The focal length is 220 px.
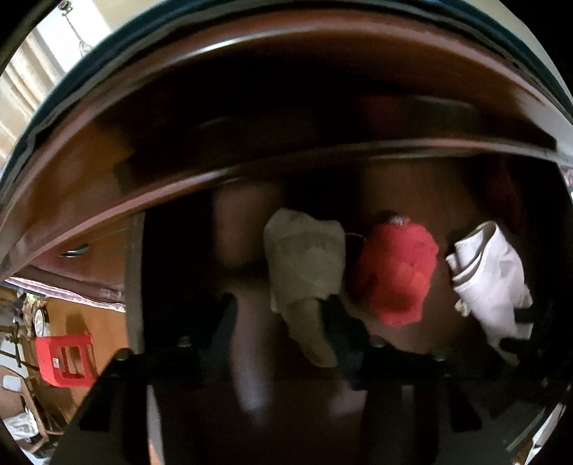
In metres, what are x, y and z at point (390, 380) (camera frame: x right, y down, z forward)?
(0.037, 0.047, 0.058)

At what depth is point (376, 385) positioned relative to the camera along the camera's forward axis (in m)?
0.059

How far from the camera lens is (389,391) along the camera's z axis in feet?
0.177

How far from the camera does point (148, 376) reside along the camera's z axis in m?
0.058

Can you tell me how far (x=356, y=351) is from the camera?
0.246 feet

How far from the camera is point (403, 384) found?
55mm

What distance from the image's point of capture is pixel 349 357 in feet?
0.246

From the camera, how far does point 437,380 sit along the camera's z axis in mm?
49

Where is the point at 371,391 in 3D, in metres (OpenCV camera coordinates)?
(0.031, 0.051, 0.058)

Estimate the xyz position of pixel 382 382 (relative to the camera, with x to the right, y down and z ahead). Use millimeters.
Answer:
(35, 48, 59)

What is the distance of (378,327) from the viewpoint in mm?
182

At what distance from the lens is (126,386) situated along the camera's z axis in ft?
0.155
